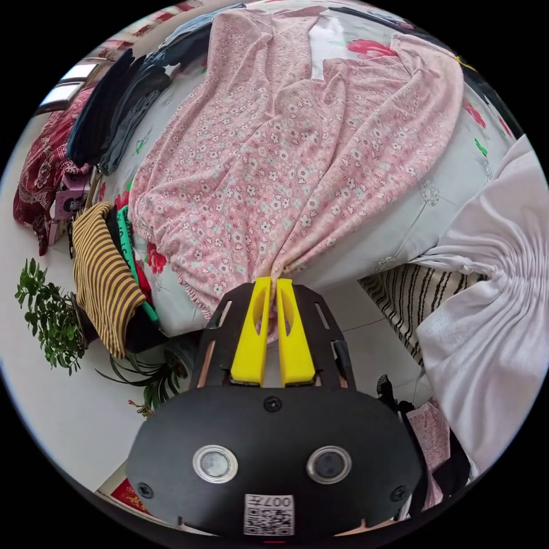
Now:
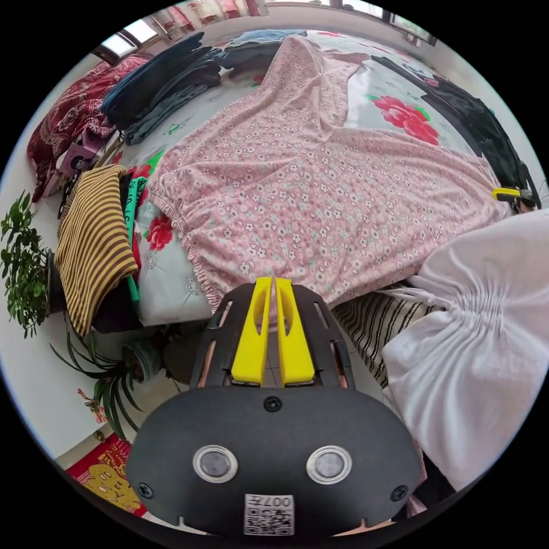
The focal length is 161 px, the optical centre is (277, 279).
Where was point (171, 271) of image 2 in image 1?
[172, 291]
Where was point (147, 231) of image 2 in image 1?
[146, 256]
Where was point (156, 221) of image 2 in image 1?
[148, 248]
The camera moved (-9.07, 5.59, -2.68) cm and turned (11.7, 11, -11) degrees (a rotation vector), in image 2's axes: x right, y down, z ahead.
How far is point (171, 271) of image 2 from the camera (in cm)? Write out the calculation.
In image 1: (172, 291)
Lens distortion: too large to triangulate
Depth by eye ~ 30.7 cm
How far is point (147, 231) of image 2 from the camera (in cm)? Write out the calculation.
In image 1: (146, 256)
Lens distortion: too large to triangulate
Depth by eye ~ 32.3 cm
